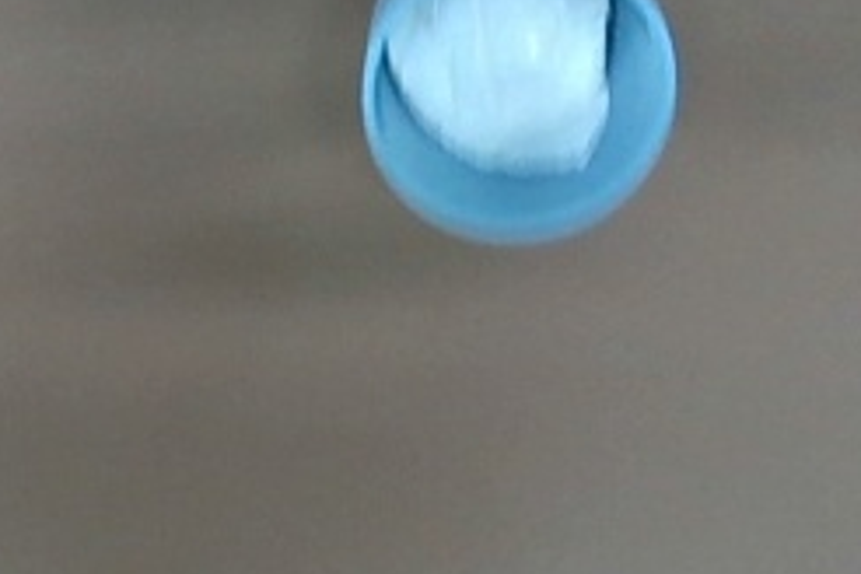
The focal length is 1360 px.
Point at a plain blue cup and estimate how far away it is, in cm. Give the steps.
Location: (477, 204)
Edges: (376, 13), (661, 156)
Size in pixels = sqrt((661 - 376)**2 + (156 - 13)**2) = 319 px
Actual size ~ 8.9 cm
Distance = focal length * actual size / size in pixels = 1360 * 8.9 / 319 = 37.9 cm
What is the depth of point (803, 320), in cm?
47.8
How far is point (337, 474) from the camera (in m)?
0.501
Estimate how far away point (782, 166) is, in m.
0.458
